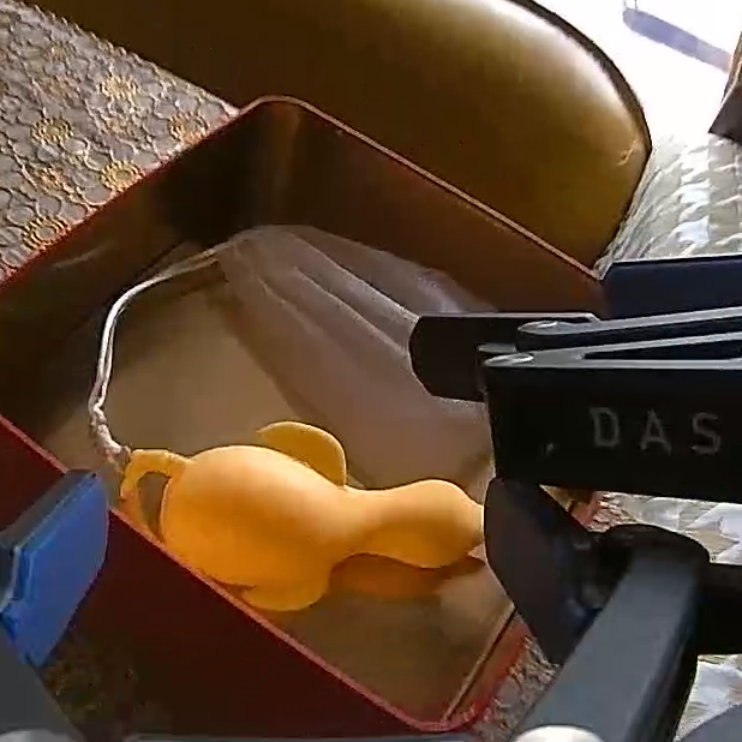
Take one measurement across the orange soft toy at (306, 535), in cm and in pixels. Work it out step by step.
Physical size ~ 5.5 cm
Edges: (285, 422), (318, 598)
Size in pixels = sqrt((318 - 285)**2 + (598 - 422)**2) = 179 px
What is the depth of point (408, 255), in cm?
34.1
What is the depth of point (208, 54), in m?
0.70
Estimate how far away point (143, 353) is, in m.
0.32
